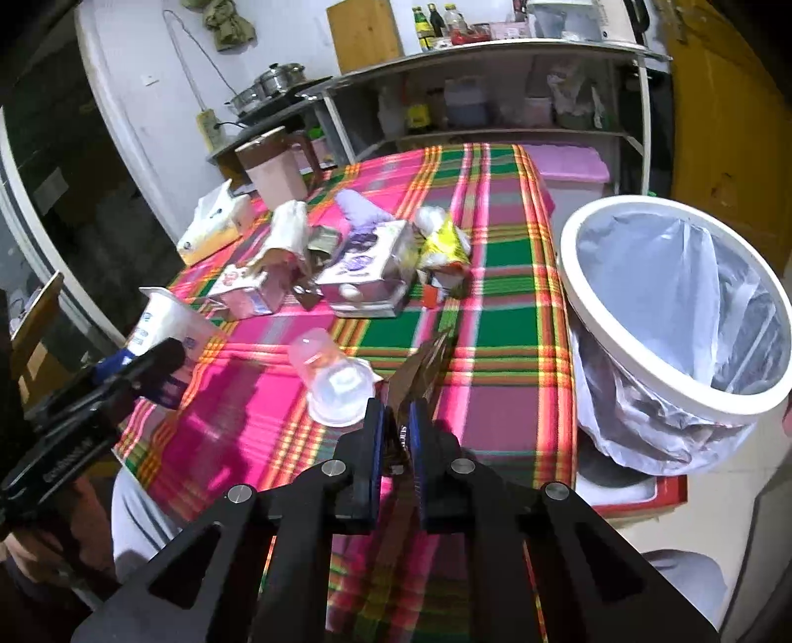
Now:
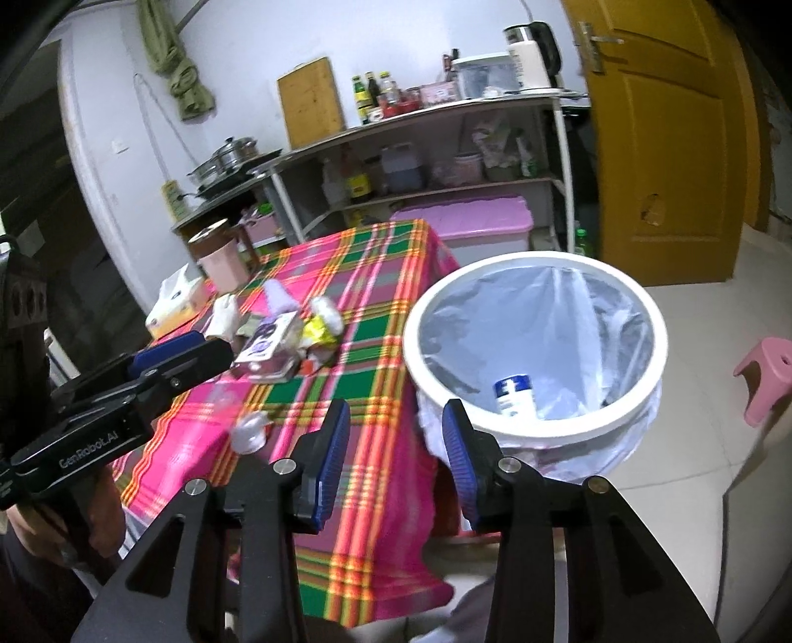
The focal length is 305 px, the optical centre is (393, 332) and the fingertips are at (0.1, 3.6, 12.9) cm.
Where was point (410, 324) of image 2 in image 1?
[563, 252]
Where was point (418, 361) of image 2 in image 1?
[591, 300]
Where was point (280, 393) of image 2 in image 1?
[385, 332]
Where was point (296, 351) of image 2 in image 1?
[415, 271]
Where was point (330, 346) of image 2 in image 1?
[464, 269]
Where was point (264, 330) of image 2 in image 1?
[357, 241]
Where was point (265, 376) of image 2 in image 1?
[362, 306]
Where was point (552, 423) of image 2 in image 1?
[742, 396]
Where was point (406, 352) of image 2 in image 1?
[567, 288]
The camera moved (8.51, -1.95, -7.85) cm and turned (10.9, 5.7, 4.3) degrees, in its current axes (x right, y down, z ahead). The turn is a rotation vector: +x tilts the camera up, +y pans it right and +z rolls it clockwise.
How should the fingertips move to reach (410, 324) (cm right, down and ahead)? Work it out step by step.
Match in image 1: (563, 252)
Lens distortion: too large to triangulate
Depth by eye ≈ 28.6 cm
Right of the camera = (x - centre x) · depth / focal length = (410 - 393) · 28.6 / 305 = 1.6 cm
Down from the camera = (y - centre y) · depth / focal length = (324 - 332) · 28.6 / 305 = -0.8 cm
Offset = (right, down, depth) - fingertips = (1.6, -0.8, 28.6) - (0.1, 3.6, 12.9) = (1.5, -4.4, 15.7) cm
If I closed now, would that point be between the fingertips? no
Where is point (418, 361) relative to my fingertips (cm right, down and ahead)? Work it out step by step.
Match in image 1: (591, 300)
Lens distortion: too large to triangulate
Depth by eye ≈ 24.5 cm
Right of the camera = (x - centre x) · depth / focal length = (418 - 393) · 24.5 / 305 = 2.0 cm
Down from the camera = (y - centre y) · depth / focal length = (361 - 332) · 24.5 / 305 = 2.3 cm
Offset = (right, down, depth) - fingertips = (2.0, 2.3, 24.5) - (0.1, 3.6, 12.9) = (1.9, -1.3, 11.6) cm
If I closed now, would that point be between the fingertips? no
